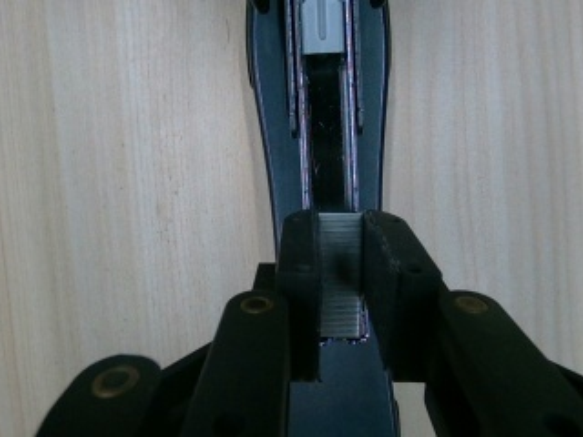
> What depth would a depth sensor at the camera report for the channel?
4.9 in
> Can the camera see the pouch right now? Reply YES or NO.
NO
> Does the camera see the surface at (443, 304) at a greater distance than the staple strip? Reply YES or NO.
NO
